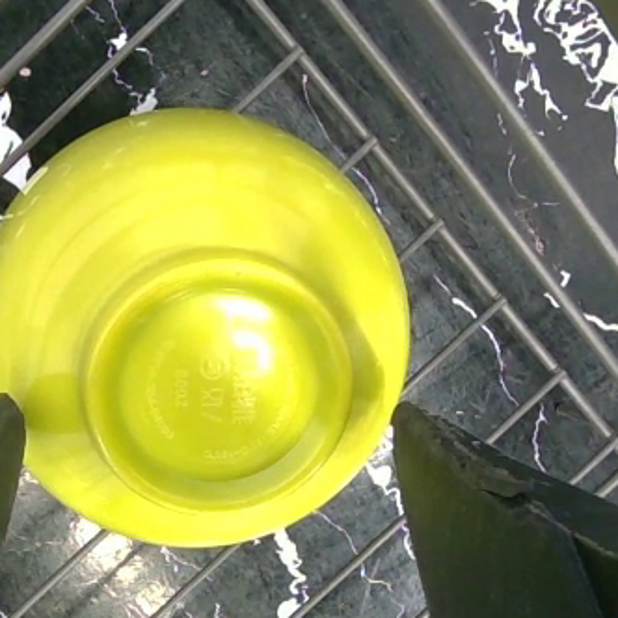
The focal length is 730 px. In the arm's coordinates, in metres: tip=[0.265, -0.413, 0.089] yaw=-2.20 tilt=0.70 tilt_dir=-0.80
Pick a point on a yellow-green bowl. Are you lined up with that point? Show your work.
Yellow-green bowl: at (194, 300)
Where the gripper would land if it went straight down: (211, 415)
Error right in the picture: about -0.005 m
Error up in the picture: about 0.025 m
Picture right, in the arm's axes = (cos(yaw), sin(yaw)) = (cos(-2.20), sin(-2.20)) = (-0.589, -0.808)
Picture up, in the arm's axes = (-sin(yaw), cos(yaw)) = (0.808, -0.589)
Move = error right * picture right + error up * picture up = -0.005 * (-0.589, -0.808) + 0.025 * (0.808, -0.589) = (0.023, -0.011) m
Target = tip + move = (0.265, -0.413) + (0.023, -0.011) = (0.288, -0.424) m
Distance to move = sqrt(0.023^2 + (-0.011)^2) = 0.025 m
Lined up (within 0.02 m)? 0.025 >= 0.02, so no
